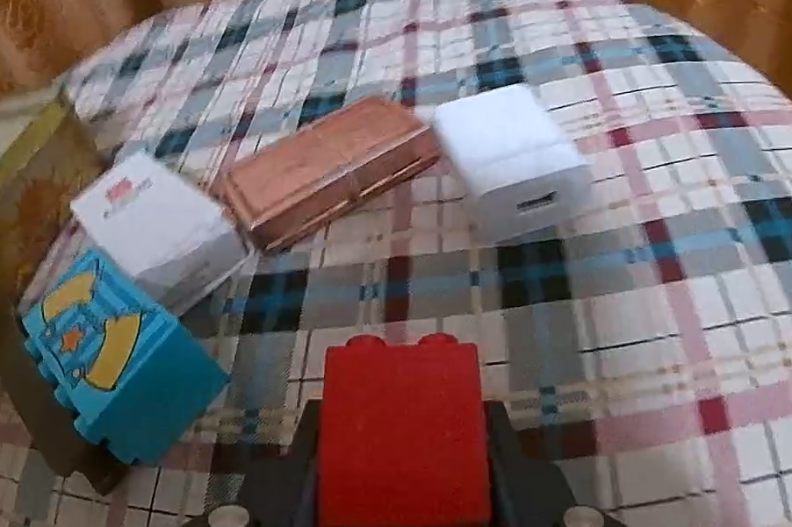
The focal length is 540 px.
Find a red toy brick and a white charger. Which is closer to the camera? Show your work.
Red toy brick: pixel (404, 445), depth ≈ 9.7 cm
White charger: pixel (514, 165), depth ≈ 15.7 cm
Depths: 9.7 < 15.7
Closer to the camera: red toy brick
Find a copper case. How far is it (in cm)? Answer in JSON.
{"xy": [334, 174], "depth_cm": 17.8}
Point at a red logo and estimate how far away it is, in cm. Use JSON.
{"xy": [118, 189], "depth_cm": 19.0}
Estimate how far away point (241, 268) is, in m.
0.184
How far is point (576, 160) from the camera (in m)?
0.153
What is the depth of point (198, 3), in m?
0.419
